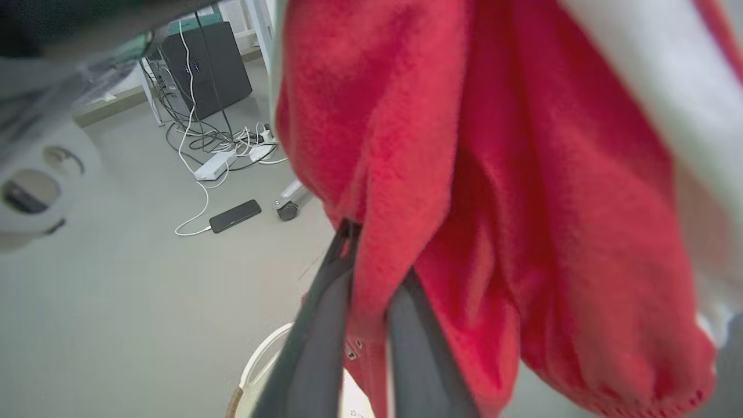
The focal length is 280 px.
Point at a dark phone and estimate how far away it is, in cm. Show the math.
Position in the image: (246, 211)
Edges: (211, 226), (258, 205)
Span in the image = sqrt((258 - 211)**2 + (226 - 205)**2) = 51 px
Actual span ~ 16.1 cm
Distance = focal length * actual span / span in the image = 280 * 16.1 / 51 = 88.4 cm
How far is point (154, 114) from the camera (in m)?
1.840
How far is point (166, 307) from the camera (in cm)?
69.7
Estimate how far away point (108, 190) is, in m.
1.186
